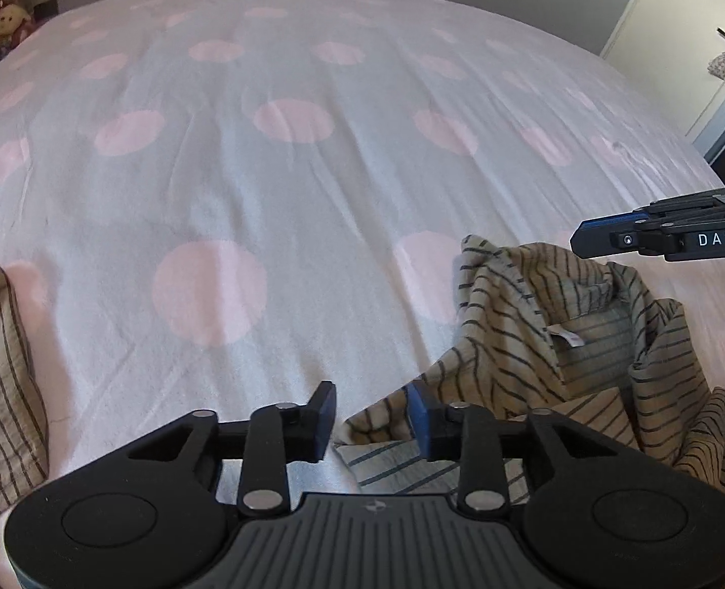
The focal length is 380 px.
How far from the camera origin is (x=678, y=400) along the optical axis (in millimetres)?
206

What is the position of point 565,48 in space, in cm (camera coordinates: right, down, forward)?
(58.3, -72.3, 80.2)

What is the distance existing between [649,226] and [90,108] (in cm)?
48.1

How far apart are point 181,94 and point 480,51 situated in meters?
0.513

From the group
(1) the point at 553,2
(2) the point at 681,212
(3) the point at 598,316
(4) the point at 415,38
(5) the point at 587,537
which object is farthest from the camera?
(1) the point at 553,2

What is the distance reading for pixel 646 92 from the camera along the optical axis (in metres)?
1.451

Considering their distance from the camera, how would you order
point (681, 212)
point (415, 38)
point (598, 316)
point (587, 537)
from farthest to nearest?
point (415, 38) → point (598, 316) → point (681, 212) → point (587, 537)

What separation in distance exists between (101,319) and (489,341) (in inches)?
9.13

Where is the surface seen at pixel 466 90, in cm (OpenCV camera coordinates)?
(13.1, -26.4, 42.0)

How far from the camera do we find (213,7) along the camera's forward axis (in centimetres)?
46.3

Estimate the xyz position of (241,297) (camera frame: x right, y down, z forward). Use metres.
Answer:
(-0.070, 0.002, 0.211)

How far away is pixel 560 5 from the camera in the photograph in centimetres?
136.3

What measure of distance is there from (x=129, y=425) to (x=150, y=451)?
0.390ft

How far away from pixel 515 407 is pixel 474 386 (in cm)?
3.1

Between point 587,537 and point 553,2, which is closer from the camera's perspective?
point 587,537

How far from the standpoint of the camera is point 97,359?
172mm

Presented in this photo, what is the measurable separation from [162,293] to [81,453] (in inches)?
4.17

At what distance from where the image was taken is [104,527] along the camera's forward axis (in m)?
0.043

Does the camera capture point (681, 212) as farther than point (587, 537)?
Yes

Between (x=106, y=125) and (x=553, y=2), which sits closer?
(x=106, y=125)

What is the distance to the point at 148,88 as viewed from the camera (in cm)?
30.4

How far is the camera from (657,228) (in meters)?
0.154

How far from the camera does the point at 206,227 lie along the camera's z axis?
0.230 meters
